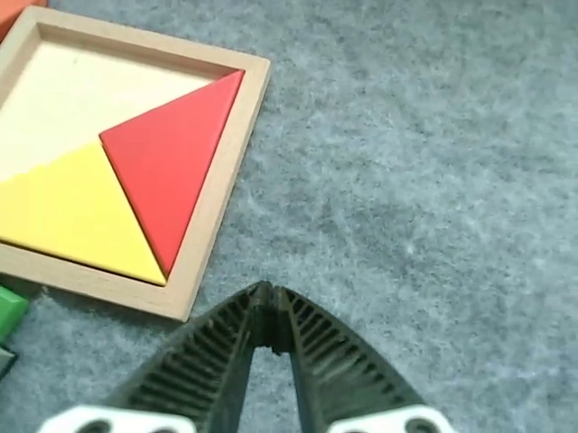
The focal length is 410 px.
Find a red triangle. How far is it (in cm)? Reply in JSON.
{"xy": [176, 149], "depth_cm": 16.6}
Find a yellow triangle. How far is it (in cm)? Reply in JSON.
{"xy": [72, 203], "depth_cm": 15.6}
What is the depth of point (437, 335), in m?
0.153
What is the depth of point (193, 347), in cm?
9.5
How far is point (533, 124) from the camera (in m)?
0.188
